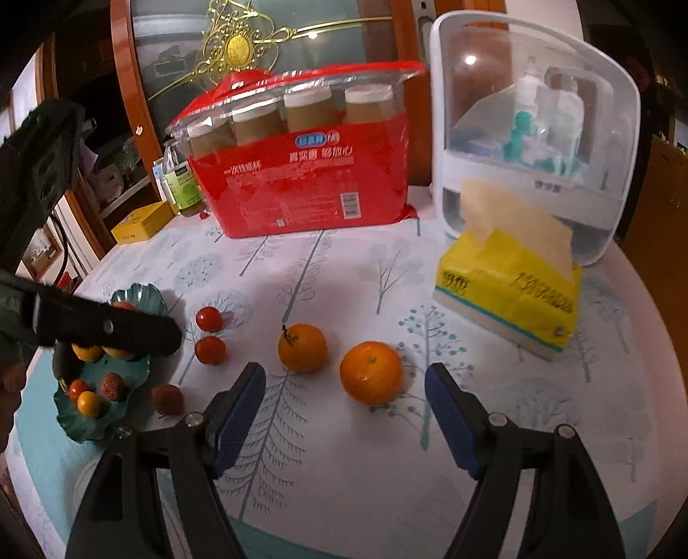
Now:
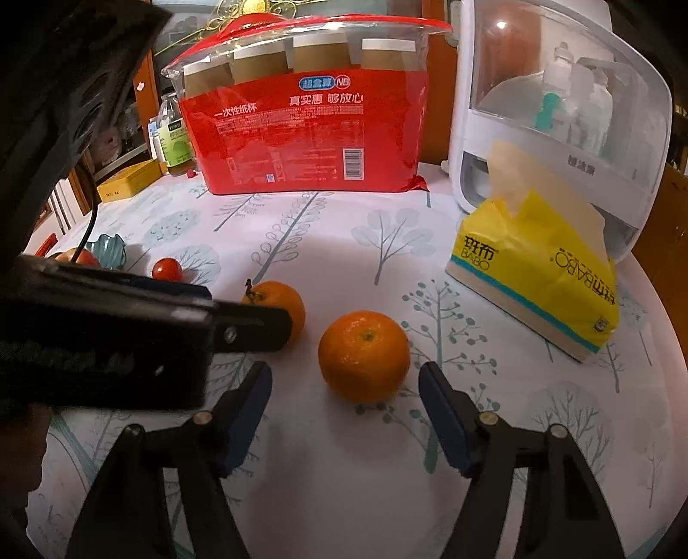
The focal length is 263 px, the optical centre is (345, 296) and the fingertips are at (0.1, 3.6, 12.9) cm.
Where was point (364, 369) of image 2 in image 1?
[372, 382]
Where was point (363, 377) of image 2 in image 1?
[371, 387]
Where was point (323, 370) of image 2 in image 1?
[344, 385]
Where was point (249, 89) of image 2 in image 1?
[252, 149]
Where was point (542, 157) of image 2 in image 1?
[510, 185]
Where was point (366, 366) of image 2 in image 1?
[373, 380]
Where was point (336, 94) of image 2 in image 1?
[329, 149]
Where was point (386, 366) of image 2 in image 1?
[386, 378]
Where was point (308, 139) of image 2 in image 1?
[309, 188]
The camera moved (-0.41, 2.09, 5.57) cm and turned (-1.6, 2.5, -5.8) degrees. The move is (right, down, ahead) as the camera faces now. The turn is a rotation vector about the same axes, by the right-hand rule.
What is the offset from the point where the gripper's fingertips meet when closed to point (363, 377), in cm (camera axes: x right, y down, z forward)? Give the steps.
Match in image 1: (371, 387)
Lens distortion: small
Corrected for the turn = (371, 387) rotated by (1.6, -2.5, 5.8) degrees = (350, 380)
Parallax in x = 350 - 363 = -13 px
Pixels from centre = 350 - 345 = 5 px
Depth = (focal length * move right - pixels from centre * move ahead) / parallax = (263 * (-0.41) - 5 * 5.57) / (-13) = (-107.83 - 27.85) / (-13) = -135.68 / (-13) = 10.4 cm
Right of the camera ≈ 0.7 cm
Down from the camera ≈ 3.4 cm
Offset = (right, down, depth) - fingertips = (0.7, 3.4, 10.4) - (0.1, 3.6, 12.9) = (0.6, -0.2, -2.5) cm
Between the fingers? yes
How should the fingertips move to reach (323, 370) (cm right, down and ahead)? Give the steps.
Match in image 1: (344, 385)
Lens distortion: small
Corrected for the turn = (344, 385) rotated by (1.6, -2.5, 5.8) degrees = (324, 376)
Parallax in y = 376 - 370 = 6 px, too small to triangulate
Depth ≈ 12.2 cm
Right of the camera ≈ -1.0 cm
Down from the camera ≈ 3.6 cm
Offset = (right, down, depth) - fingertips = (-1.0, 3.6, 12.2) - (0.1, 3.6, 12.9) = (-1.1, 0.0, -0.7) cm
Between the fingers? yes
